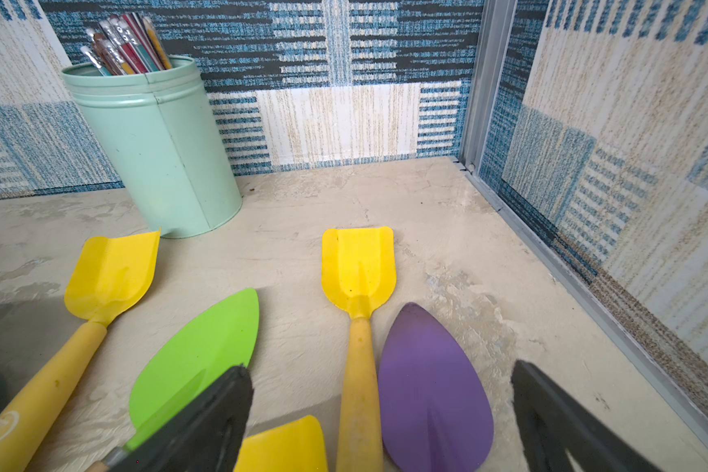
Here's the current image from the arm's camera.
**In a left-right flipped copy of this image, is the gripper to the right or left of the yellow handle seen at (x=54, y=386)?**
Left

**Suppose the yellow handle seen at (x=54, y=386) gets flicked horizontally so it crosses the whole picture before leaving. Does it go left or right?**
Right

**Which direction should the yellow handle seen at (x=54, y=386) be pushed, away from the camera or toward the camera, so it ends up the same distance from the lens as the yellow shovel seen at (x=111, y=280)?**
Away from the camera

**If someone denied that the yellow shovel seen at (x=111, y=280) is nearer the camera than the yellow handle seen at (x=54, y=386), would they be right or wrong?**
Right

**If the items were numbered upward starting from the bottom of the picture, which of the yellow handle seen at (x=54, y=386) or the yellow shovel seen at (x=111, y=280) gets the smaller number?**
The yellow handle

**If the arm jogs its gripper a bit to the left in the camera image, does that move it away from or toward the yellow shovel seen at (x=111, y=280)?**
Toward

